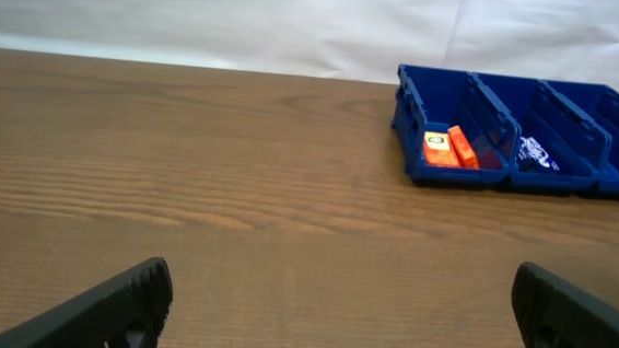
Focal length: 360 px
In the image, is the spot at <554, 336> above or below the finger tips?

In the image, the spot at <554, 336> is below the finger tips.

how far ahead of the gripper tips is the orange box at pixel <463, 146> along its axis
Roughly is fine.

Close to 12 in.

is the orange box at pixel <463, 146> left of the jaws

Nope.

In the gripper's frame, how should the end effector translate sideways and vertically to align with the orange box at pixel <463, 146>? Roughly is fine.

You'd move 6 in to the right and 4 in down.

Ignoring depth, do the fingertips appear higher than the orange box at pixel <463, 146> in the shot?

Nope.

